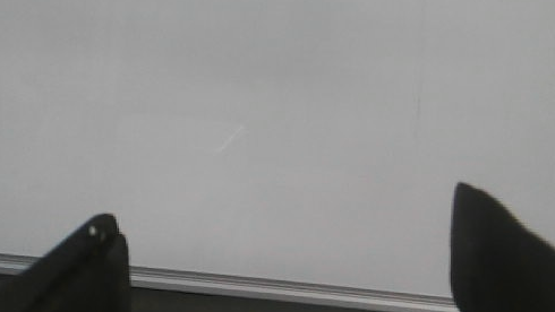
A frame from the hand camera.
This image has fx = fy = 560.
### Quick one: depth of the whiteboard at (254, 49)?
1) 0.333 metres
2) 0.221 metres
1)

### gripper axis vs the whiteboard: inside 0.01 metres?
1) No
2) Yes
1)

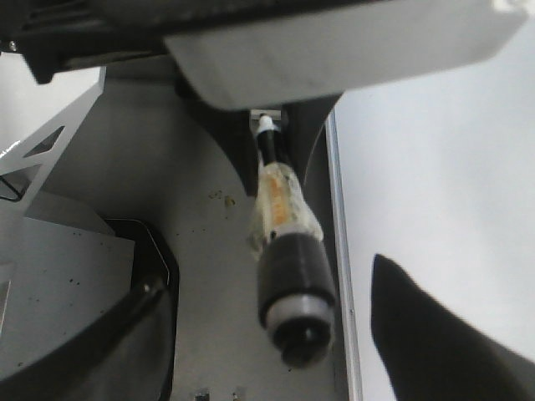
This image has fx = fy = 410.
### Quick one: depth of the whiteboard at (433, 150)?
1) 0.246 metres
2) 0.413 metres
2)

